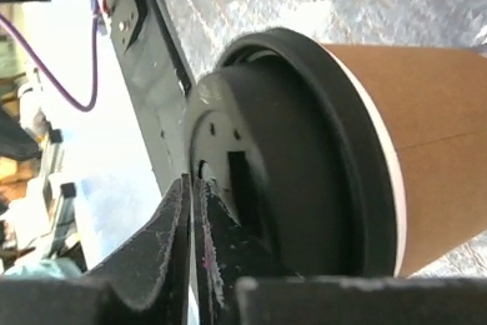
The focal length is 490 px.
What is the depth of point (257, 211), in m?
0.114
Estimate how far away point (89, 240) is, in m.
0.839
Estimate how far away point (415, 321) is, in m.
0.032
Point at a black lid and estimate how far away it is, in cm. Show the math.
Pixel: (280, 128)
Edges: (216, 67), (395, 252)
Size in pixels = √((395 - 216)² + (252 - 67)²) = 257 px
Real size ≈ 6.3 cm
Distance from the camera = focal length · real size / size in pixels = 490 · 6.3 / 257 = 12.0 cm
